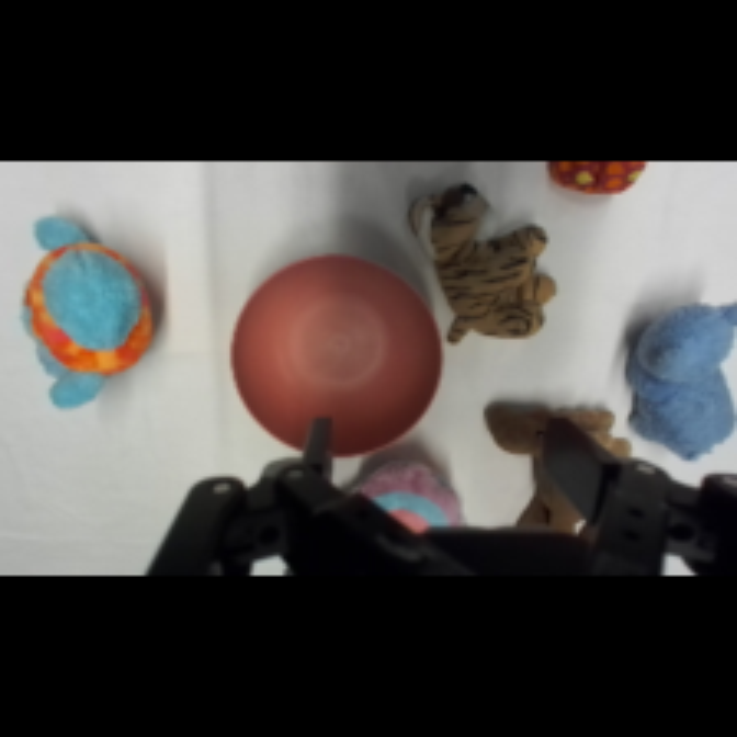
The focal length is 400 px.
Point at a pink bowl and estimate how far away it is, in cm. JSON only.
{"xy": [343, 340], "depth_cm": 38.6}
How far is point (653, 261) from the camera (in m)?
0.369
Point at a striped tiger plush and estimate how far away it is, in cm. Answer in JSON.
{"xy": [491, 287], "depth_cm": 31.1}
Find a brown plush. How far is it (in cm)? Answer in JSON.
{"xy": [514, 432], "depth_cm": 38.7}
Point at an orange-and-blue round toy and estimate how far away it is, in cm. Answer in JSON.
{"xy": [87, 307], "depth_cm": 28.6}
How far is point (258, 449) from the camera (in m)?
0.432
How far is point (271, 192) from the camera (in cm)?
34.7
